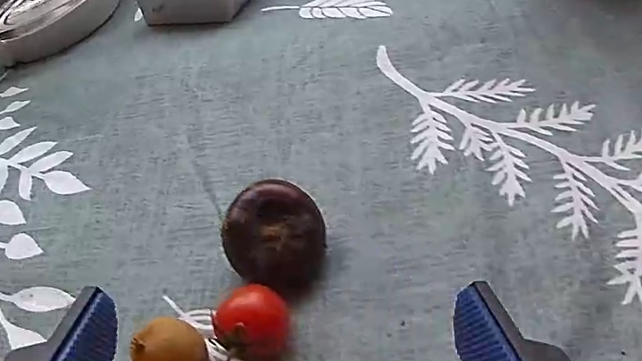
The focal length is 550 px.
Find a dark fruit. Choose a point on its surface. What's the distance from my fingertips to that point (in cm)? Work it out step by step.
Where the fingertips would meet: pixel (290, 298), depth ≈ 12.9 cm
Dark fruit: pixel (272, 232), depth ≈ 21.2 cm
Forward = object depth − fingertip depth = 21.2 − 12.9 = 8.3 cm
Right of the fingertips ≈ -0.6 cm
Down from the fingertips ≈ -0.3 cm
Total distance = √(forward² + right² + down²) = √(8.3² + (-0.6)² + (-0.3)²) = 8.3 cm
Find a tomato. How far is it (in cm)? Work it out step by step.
Position in the image: (253, 316)
Edges: (215, 310), (288, 329)
Apparent size = √((288 − 215)² + (329 − 310)²) = 75 px
Actual size ≈ 2.7 cm
Depth = focal length × actual size / apparent size = 550 × 2.7 / 75 = 19.8 cm
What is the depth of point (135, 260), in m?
0.248
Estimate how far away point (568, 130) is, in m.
0.239
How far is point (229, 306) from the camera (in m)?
0.188
